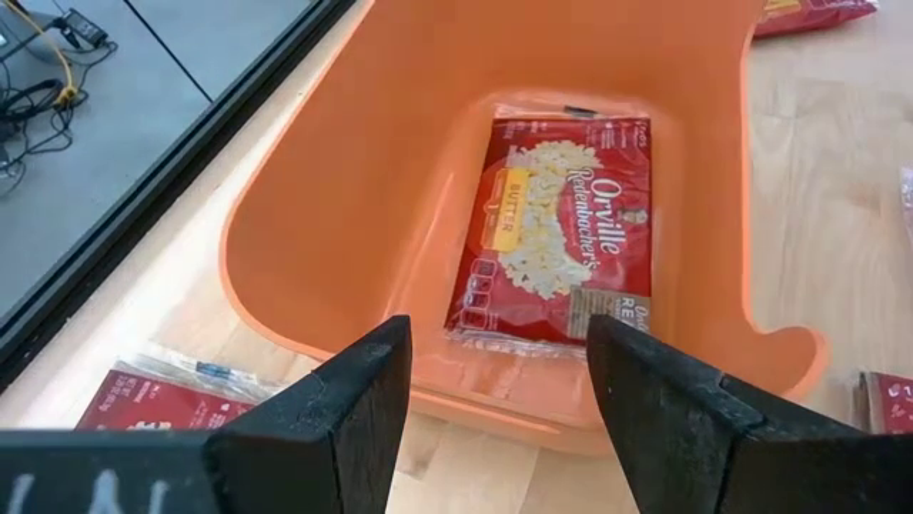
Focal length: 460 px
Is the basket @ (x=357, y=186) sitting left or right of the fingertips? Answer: left
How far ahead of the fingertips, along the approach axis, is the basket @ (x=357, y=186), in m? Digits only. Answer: 0.130
